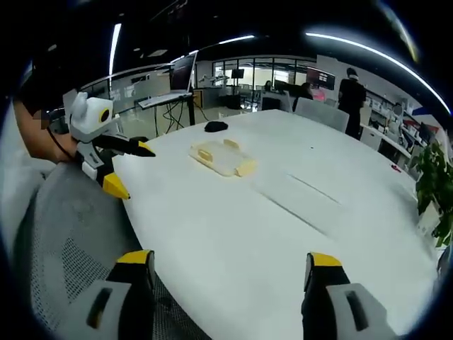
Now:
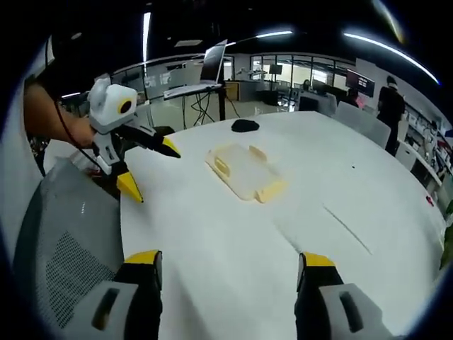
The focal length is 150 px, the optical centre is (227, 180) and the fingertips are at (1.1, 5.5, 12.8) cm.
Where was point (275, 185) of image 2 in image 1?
[250, 164]
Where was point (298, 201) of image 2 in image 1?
[269, 173]
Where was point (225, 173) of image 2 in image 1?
[208, 159]
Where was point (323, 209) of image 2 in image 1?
[292, 178]
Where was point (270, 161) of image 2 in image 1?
[242, 149]
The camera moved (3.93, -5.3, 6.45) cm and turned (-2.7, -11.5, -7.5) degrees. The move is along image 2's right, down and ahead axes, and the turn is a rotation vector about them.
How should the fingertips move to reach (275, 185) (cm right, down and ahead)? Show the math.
Same point in image 1: (250, 164)
Lens distortion: small
Corrected for the turn = (250, 164) rotated by (2.7, 11.5, 7.5) degrees = (285, 161)
Disparity in y = 161 − 185 = -24 px
Pixels from centre = 161 − 180 = -19 px
Depth = (focal length × move down − pixels from centre × move ahead) / disparity = (150 × (-5.3) − (-19) × 6.45) / (-24) = (-795 − (-122.55)) / (-24) = -672.45 / (-24) = 28.0 cm
Right of the camera ≈ 9.3 cm
Down from the camera ≈ 1.0 cm
From the fingertips = (right, down, depth) − fingertips = (9.3, 1.0, 28.0) − (1.1, 5.5, 12.8) = (8.2, -4.5, 15.2) cm
If I closed now, would that point be between the fingertips? no
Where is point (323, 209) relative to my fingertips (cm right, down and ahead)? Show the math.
Same point in image 1: (292, 178)
Lens distortion: too large to triangulate
Estimated depth ≈ 23.2 cm
Right of the camera ≈ 17.9 cm
Down from the camera ≈ 5.3 cm
From the fingertips = (right, down, depth) − fingertips = (17.9, 5.3, 23.2) − (1.1, 5.5, 12.8) = (16.8, -0.2, 10.4) cm
If I closed now, would that point be between the fingertips? no
